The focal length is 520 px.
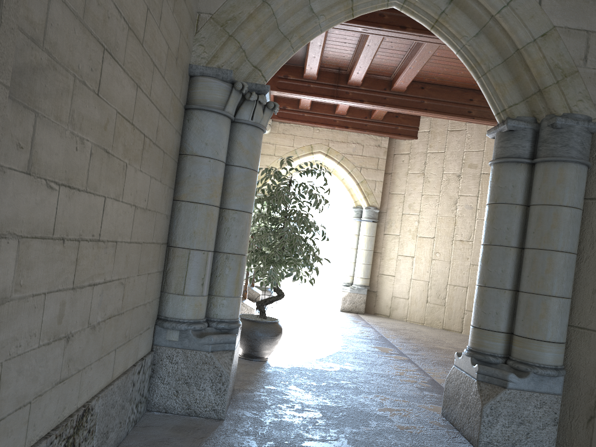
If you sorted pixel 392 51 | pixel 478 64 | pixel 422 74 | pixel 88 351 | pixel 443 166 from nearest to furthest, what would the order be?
pixel 88 351 → pixel 478 64 → pixel 392 51 → pixel 422 74 → pixel 443 166

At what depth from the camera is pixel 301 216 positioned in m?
3.87

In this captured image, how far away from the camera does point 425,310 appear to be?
26.2 ft

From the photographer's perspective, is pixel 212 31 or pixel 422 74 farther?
pixel 422 74

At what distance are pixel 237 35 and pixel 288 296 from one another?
24.9 ft

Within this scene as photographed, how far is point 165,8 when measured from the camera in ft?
6.57

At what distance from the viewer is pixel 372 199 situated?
8470 millimetres

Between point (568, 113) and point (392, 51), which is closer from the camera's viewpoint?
point (568, 113)

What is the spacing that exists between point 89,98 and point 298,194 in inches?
115

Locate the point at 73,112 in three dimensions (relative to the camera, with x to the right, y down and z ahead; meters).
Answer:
(-0.57, -0.34, 1.31)

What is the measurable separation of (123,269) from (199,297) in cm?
73

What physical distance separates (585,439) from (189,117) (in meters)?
2.57

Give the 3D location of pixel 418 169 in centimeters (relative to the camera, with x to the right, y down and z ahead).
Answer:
(194, -126, 829)

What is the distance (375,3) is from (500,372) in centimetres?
208

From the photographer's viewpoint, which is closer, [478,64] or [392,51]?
[478,64]

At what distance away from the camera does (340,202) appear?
10.3 meters

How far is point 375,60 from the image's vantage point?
6326 millimetres

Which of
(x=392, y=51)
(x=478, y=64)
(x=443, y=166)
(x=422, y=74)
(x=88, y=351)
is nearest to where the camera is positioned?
(x=88, y=351)

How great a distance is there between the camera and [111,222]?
170 centimetres

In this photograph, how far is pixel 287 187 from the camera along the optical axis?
3.85 metres

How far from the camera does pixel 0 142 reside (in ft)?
3.27

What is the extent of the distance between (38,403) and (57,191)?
54 cm

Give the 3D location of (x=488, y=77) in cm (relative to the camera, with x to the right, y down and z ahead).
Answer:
(105, -94, 283)
